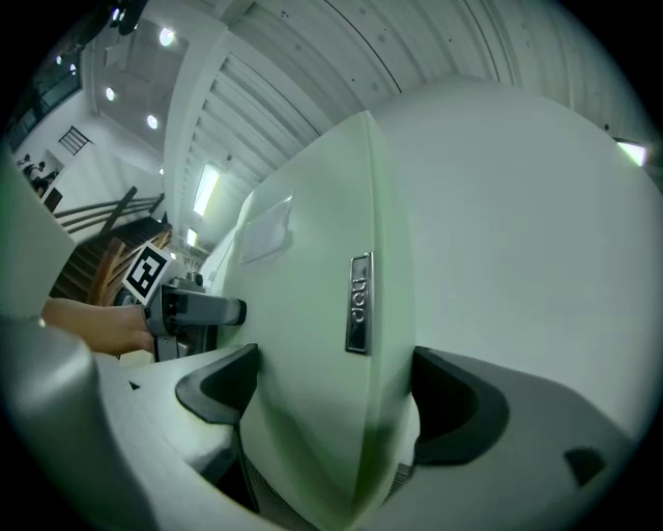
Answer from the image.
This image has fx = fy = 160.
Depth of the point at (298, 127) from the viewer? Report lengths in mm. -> 1118 millimetres.
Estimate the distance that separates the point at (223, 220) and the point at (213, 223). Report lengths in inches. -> 15.3 inches.
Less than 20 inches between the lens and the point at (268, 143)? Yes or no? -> No.
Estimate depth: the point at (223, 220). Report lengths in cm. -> 251.6 centimetres.
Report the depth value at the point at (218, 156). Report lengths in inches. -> 56.2 inches.
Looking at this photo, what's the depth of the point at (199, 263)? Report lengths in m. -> 4.782 metres.
